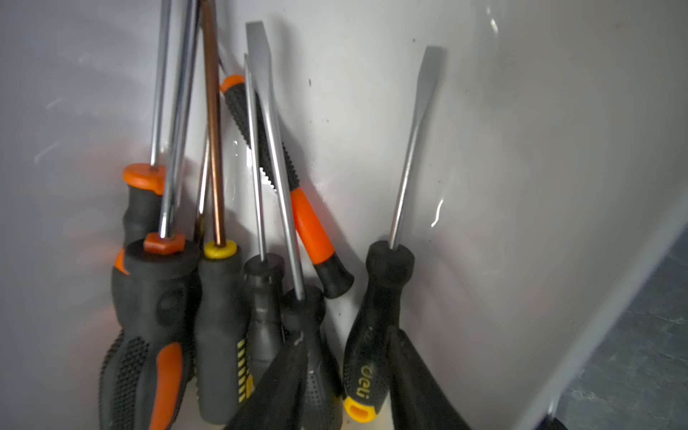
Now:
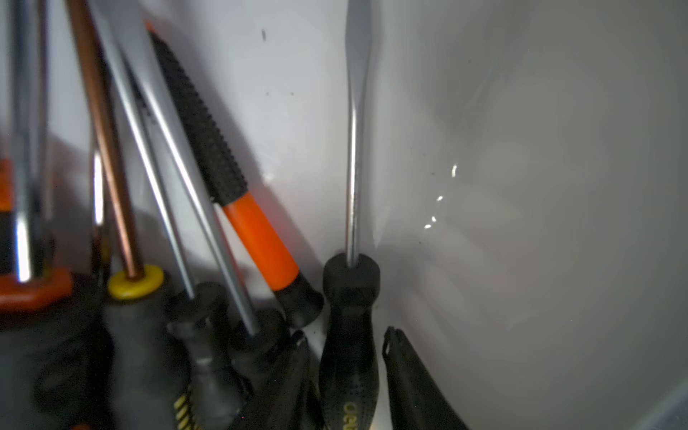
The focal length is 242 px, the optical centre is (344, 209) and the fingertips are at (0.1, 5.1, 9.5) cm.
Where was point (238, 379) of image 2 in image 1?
[281, 332]
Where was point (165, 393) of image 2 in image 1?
[232, 332]
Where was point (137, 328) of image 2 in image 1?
[220, 281]
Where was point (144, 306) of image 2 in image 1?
[225, 265]
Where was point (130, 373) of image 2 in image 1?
[211, 314]
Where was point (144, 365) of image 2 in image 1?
[221, 309]
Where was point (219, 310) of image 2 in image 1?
[277, 275]
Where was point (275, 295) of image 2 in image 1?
[315, 269]
